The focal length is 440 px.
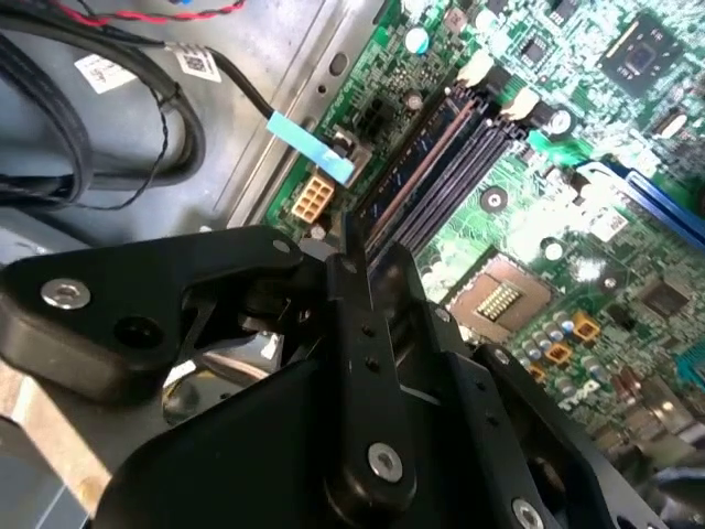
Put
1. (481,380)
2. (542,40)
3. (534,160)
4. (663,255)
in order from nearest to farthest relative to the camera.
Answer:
(481,380), (542,40), (534,160), (663,255)

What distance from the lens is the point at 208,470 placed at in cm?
5.7

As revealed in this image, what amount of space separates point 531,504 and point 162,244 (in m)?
0.08

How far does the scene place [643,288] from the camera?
0.21 m

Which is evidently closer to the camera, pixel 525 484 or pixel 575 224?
pixel 525 484

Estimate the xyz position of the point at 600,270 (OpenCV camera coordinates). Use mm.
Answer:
(119, 3, 206)

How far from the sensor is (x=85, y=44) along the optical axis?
0.14 metres

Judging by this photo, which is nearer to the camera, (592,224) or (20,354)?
(20,354)

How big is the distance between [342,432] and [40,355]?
0.145 ft

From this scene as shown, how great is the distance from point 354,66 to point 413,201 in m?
0.06

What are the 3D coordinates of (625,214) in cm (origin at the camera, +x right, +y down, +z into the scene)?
(12.2, -2.2, 19.2)

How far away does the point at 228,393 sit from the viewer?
267 mm

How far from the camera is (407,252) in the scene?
15.1cm

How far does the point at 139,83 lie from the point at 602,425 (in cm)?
30.6

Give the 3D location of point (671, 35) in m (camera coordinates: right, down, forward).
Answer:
(0.116, -0.083, 0.157)

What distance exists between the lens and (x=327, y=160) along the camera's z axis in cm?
16.3

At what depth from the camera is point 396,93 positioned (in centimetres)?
16.9

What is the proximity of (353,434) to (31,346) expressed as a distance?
4.7 cm

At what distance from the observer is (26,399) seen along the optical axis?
0.208 ft

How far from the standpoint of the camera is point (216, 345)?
0.10m

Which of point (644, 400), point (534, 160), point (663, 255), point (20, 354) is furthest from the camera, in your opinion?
point (644, 400)

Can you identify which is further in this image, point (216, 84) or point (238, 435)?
point (216, 84)
